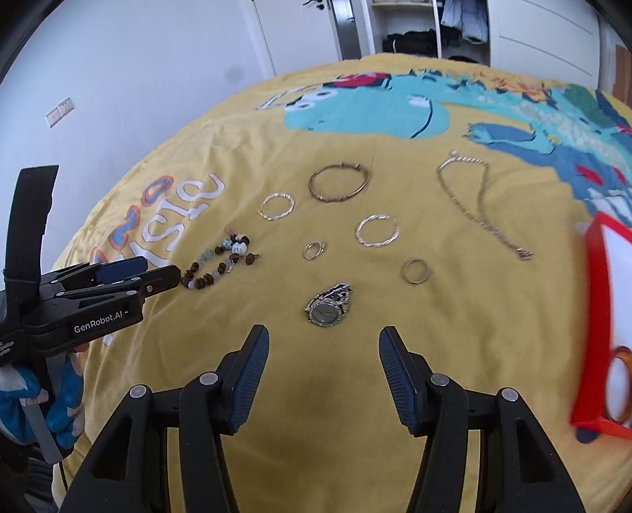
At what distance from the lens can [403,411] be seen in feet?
0.23

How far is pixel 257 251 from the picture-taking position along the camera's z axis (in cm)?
23.9

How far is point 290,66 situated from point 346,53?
549mm

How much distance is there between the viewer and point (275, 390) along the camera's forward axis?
0.494ft

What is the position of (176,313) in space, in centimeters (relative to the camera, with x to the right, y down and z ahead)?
(-13.2, 5.2, 20.5)

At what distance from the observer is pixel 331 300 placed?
7.35 inches

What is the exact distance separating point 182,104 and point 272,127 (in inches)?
56.37

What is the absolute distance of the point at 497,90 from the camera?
1.447 feet

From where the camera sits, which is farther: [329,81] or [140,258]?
[329,81]

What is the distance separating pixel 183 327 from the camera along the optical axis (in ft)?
0.64

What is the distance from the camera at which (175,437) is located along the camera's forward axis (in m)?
0.13

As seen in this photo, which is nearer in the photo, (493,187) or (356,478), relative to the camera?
(356,478)

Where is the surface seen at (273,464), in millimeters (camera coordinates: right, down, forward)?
(-28, 131, 116)

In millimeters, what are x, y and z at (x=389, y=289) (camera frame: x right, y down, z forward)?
(55, 25, 183)

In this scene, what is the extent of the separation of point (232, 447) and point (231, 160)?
1.275ft

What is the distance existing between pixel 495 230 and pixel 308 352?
0.20m

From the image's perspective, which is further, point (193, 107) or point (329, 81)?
point (193, 107)

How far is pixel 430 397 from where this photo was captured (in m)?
0.07

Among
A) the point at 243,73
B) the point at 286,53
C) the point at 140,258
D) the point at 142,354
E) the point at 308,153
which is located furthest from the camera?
the point at 243,73

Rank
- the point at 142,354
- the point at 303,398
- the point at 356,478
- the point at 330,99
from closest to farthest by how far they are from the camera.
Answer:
1. the point at 356,478
2. the point at 303,398
3. the point at 142,354
4. the point at 330,99

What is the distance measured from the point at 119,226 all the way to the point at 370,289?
0.45m

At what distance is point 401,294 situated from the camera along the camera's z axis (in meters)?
0.18

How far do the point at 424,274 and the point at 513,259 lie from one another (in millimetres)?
87
